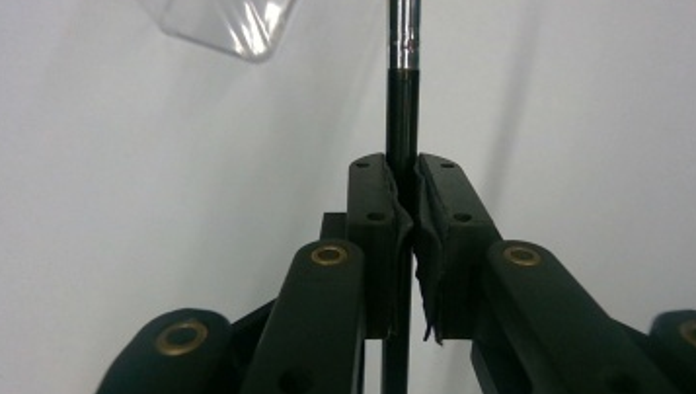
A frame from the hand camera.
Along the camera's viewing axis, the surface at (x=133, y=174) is 8 in out.
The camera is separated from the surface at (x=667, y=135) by 7 in.
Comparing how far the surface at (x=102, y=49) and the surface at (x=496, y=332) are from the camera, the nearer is the surface at (x=496, y=332).
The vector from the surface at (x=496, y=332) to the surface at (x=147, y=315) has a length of 6 in.
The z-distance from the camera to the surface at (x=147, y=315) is 7 in.
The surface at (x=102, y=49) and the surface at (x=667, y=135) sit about 11 in from each other.
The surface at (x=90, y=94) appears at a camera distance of 8 in.
